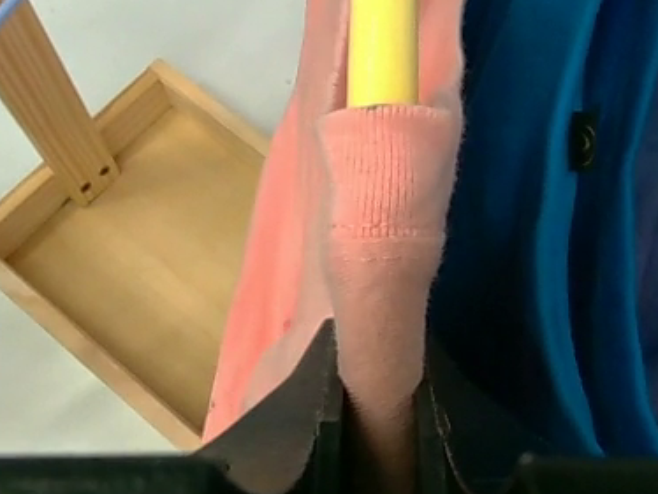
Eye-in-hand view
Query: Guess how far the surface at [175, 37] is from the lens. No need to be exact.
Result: Approx. 72 centimetres.
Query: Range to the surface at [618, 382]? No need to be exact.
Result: Approx. 16 centimetres.
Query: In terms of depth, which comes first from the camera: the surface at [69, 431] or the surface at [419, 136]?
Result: The surface at [419, 136].
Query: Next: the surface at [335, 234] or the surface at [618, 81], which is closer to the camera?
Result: The surface at [335, 234].
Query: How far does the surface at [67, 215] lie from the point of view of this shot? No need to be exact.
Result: Approx. 64 centimetres.
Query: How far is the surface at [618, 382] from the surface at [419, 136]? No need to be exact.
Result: Approx. 10 centimetres.
